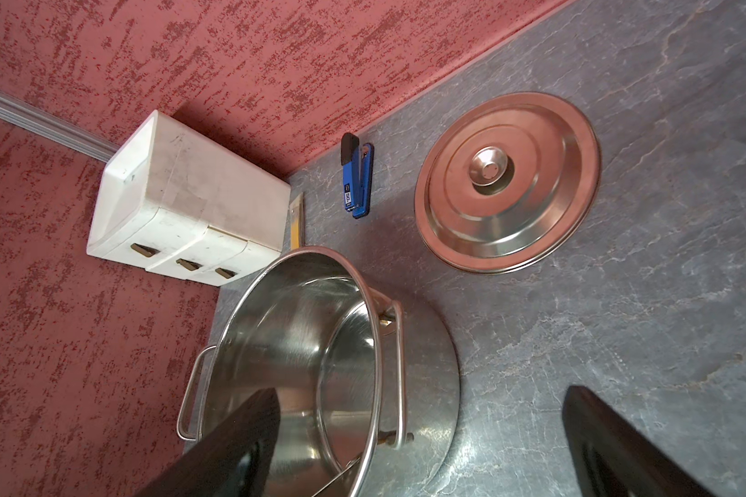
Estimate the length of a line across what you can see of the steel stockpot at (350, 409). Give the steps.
Real size ≈ 29.3 cm
Endpoints: (229, 320), (435, 472)
Apparent size = sqrt((435 - 229)^2 + (472 - 320)^2) = 256 px
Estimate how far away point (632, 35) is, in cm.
39.6
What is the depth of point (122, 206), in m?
0.586
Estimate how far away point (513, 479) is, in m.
0.307
